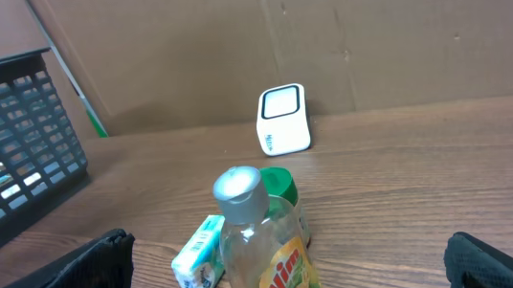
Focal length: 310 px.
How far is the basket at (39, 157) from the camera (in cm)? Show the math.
True size ~ 30.4 cm
Edge pixels: (40, 55), (40, 216)
Size in pixels = 216 - 55 = 161 px
Distance from the camera = focal length * true size / size in pixels = 310 * 30.4 / 161 = 58.5 cm
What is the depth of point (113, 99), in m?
0.901
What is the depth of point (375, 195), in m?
0.391
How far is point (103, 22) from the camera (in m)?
0.770
